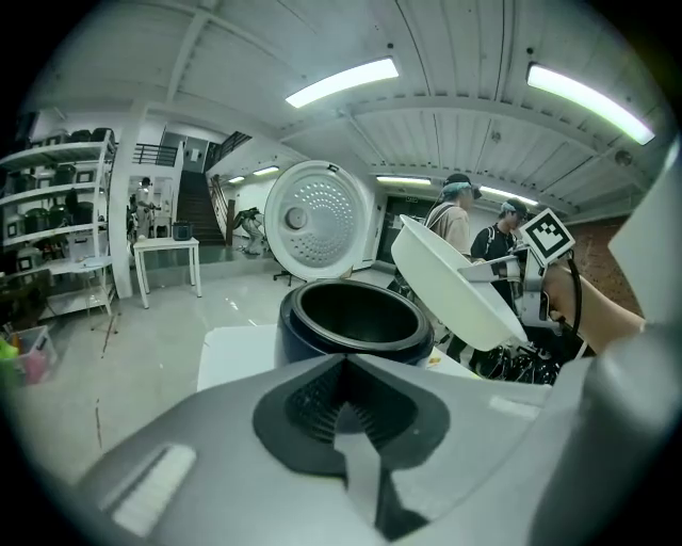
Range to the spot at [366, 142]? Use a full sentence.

In this image, the depth of the spot at [366, 142] is roughly 2.45 m.

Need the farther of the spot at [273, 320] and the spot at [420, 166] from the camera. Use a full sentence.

Given the spot at [273, 320] and the spot at [420, 166], the farther one from the lens is the spot at [420, 166].

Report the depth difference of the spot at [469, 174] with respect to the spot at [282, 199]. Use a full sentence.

Along the optical axis, the spot at [469, 174] lies beyond the spot at [282, 199] by 2.12 m.

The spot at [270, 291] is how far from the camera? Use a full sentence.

The spot at [270, 291] appears at a camera distance of 2.38 m.

